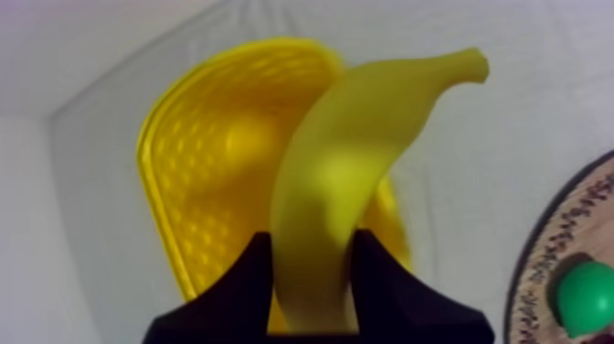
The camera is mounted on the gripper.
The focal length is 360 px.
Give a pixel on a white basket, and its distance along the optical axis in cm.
no white basket in view
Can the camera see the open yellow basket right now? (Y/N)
Y
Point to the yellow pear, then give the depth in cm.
not visible
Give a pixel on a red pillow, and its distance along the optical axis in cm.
red pillow not visible
